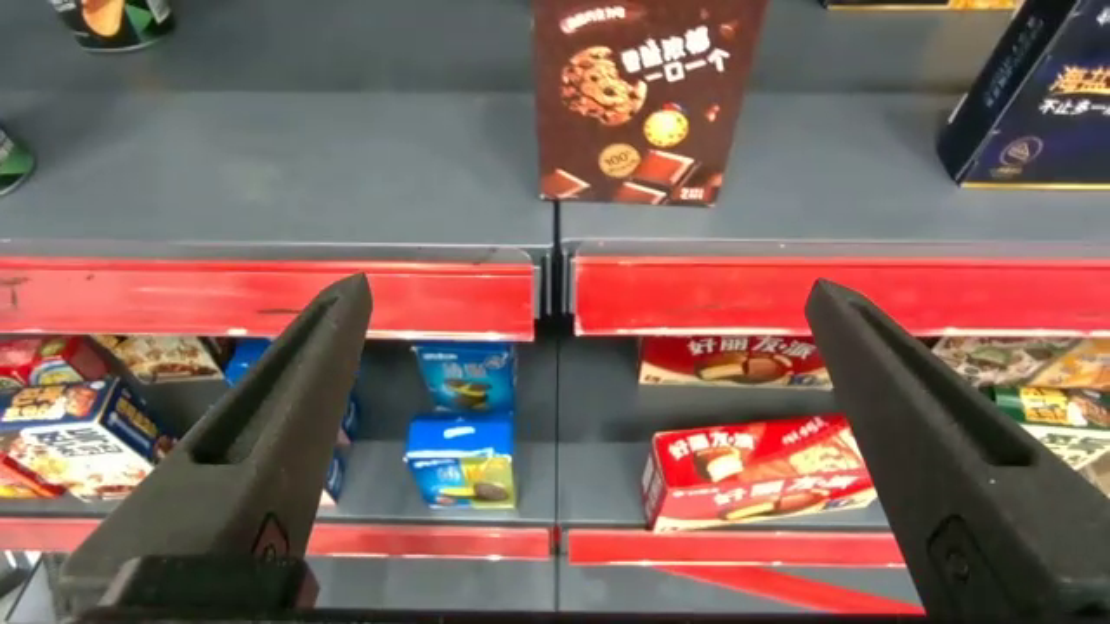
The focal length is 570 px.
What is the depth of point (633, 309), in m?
0.290
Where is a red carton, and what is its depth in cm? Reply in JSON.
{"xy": [760, 470], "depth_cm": 50.3}
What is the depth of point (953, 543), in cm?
7.9
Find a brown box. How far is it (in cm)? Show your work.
Location: (646, 59)
Edge pixels: (536, 103), (739, 103)
Apparent span = 739 - 536 = 203 px
Real span ≈ 9.1 cm
Depth = focal length * real span / apparent span = 570 * 9.1 / 203 = 25.6 cm
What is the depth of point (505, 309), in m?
0.291
